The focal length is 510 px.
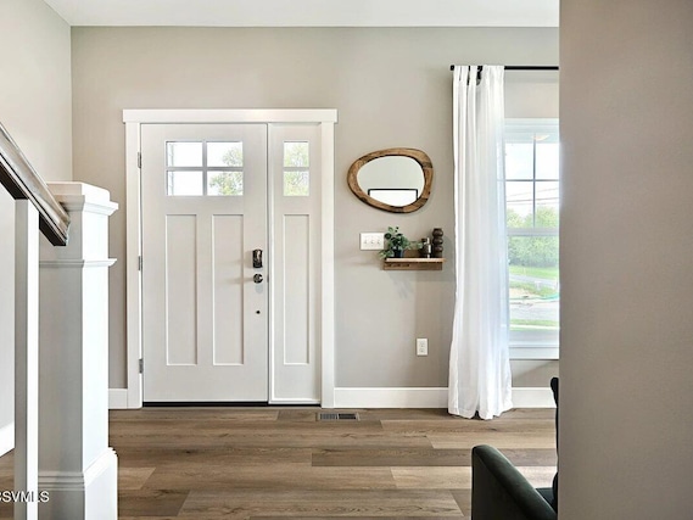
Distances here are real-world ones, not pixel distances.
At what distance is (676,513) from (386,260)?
9.70 feet

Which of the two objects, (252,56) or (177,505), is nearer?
(177,505)

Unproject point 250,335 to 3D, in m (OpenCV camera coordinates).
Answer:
(-0.68, 0.54, 3.57)

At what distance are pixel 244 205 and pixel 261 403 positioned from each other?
141 cm

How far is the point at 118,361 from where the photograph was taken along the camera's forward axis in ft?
11.6

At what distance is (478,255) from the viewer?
3435 millimetres

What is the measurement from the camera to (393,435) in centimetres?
301

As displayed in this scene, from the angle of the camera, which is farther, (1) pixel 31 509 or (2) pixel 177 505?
(2) pixel 177 505

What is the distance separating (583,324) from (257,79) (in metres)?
3.21

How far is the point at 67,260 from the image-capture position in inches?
51.2

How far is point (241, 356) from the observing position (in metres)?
3.57

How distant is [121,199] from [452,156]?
2.35 m

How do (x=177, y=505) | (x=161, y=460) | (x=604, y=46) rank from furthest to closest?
(x=161, y=460) → (x=177, y=505) → (x=604, y=46)

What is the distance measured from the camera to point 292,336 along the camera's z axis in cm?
359

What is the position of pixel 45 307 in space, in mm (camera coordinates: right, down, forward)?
(-792, 125, 1307)

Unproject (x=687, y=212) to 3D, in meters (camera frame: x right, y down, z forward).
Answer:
(0.38, -0.05, 0.57)

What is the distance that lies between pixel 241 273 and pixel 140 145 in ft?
3.76

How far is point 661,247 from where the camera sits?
0.61 m

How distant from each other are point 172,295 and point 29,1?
2016 millimetres

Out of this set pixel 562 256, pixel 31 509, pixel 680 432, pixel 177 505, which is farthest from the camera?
pixel 177 505

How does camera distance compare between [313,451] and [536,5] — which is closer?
[313,451]

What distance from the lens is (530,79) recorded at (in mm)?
3576

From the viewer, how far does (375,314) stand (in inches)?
142
